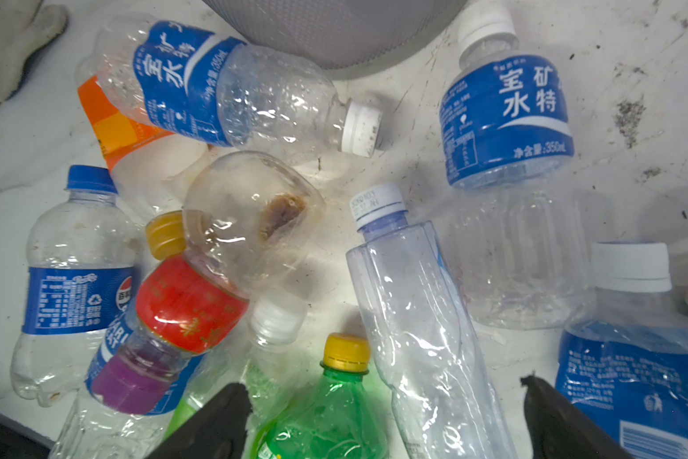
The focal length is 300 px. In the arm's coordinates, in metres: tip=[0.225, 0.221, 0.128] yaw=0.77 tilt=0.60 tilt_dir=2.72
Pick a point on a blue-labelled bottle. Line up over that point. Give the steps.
Blue-labelled bottle: at (429, 361)
Going straight down, the gripper lands at: (409, 338)
Gap right in the picture ≈ 0.010 m
Gap up in the picture ≈ -0.010 m
Picture right, in the arm's axes = (cos(yaw), sin(yaw)) = (cos(0.77), sin(0.77)) = (0.718, 0.696)
Picture up, in the arm's axes = (-sin(yaw), cos(yaw)) = (-0.696, 0.718)
Move = gap right × picture right + gap up × picture up = 0.010 × (0.718, 0.696) + (-0.010) × (-0.696, 0.718) = (0.014, 0.000) m
Target = tip + move = (0.225, 0.221) + (0.014, 0.000) = (0.239, 0.221) m
Length of the move = √(0.014² + 0.000²) = 0.014 m
Lined up before the move (within 0.02 m)? 0.014 < 0.02, so yes
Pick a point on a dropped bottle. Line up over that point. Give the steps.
Dropped bottle: at (202, 85)
Going straight down, the gripper lands at: (409, 338)
Gap right in the picture ≈ -0.107 m
Gap up in the picture ≈ 0.128 m
Picture right, in the arm's axes = (cos(yaw), sin(yaw)) = (cos(0.77), sin(0.77)) = (0.718, 0.696)
Picture up, in the arm's axes = (-sin(yaw), cos(yaw)) = (-0.696, 0.718)
Move = gap right × picture right + gap up × picture up = -0.107 × (0.718, 0.696) + 0.128 × (-0.696, 0.718) = (-0.166, 0.017) m
Target = tip + move = (0.225, 0.221) + (-0.166, 0.017) = (0.059, 0.238) m
Length of the move = √((-0.166)² + 0.017²) = 0.167 m
Lined up before the move (within 0.02 m)? 0.167 ≥ 0.02, so no
